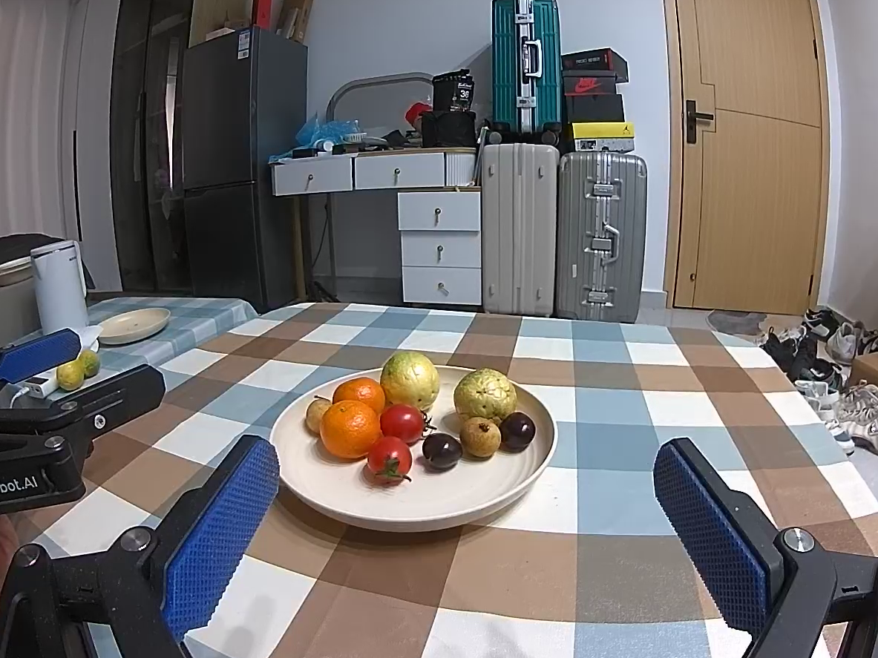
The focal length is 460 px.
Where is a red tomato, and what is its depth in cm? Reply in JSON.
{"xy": [390, 461], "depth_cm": 26.8}
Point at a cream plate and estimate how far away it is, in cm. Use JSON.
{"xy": [464, 495], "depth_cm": 26.9}
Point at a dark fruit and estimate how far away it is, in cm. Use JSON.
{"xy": [517, 427], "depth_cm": 30.9}
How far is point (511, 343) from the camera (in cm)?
53.0
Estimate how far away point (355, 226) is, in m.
2.406
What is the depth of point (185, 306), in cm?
100.8
